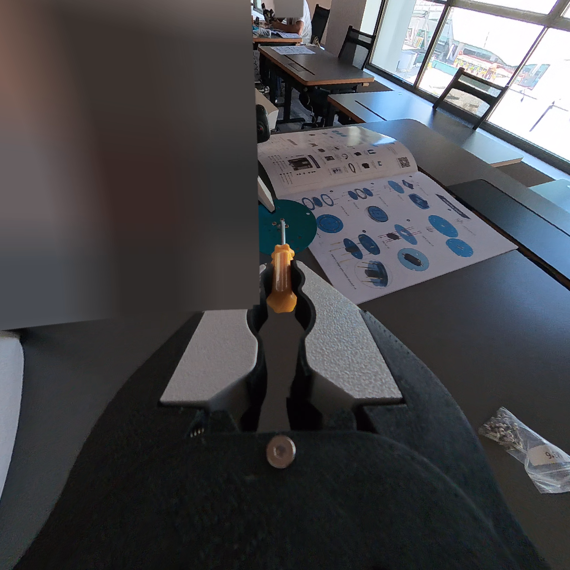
A string stretched from the small screwdriver at (281, 277) to the open instruction booklet at (401, 222) would measure 295mm.
Relative to the camera, the small screwdriver at (281, 277) sits at a depth of 134mm.
The depth of the open instruction booklet at (401, 222) is 355mm.
The estimated distance from the spot at pixel (559, 358) to the dark table at (462, 339) is 97mm.
The spot at pixel (335, 78) sits 2205mm from the camera.
The estimated depth of the spot at pixel (410, 74) from the camera is 3570mm.
A string stretched from the plate at (296, 228) to the spot at pixel (396, 185) would measure 258mm.
